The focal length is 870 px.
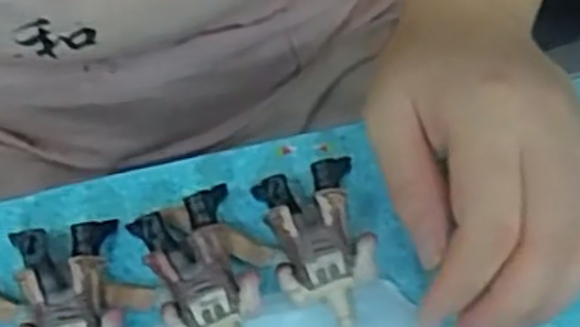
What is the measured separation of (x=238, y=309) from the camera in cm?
29.7

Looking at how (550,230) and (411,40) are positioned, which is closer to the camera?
(550,230)

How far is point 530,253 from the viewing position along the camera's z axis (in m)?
0.265

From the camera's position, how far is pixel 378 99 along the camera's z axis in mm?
303

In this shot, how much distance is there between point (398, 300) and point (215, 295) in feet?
0.219

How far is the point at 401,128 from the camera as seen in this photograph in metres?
0.297

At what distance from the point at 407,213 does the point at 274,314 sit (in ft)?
0.200

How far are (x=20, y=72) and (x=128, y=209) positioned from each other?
138mm

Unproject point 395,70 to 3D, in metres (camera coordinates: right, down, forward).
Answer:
(0.036, -0.032, 0.303)

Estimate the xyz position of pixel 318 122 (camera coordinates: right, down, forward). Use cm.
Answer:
(1.6, -2.3, 48.3)

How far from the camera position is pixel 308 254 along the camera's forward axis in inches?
11.89

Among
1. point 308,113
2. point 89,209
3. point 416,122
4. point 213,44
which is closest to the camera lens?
point 416,122

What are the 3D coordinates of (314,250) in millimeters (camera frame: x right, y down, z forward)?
(8, 30, 302)

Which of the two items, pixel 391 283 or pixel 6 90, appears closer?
pixel 391 283

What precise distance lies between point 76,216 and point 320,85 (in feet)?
0.645

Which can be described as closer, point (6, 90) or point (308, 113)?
point (6, 90)

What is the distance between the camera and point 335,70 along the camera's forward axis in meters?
0.484

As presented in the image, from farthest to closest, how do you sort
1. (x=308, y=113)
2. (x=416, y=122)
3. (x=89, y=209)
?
(x=308, y=113), (x=89, y=209), (x=416, y=122)

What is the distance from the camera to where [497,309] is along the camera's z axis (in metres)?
0.276

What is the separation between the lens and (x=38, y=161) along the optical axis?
18.80 inches

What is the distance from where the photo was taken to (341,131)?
13.30 inches
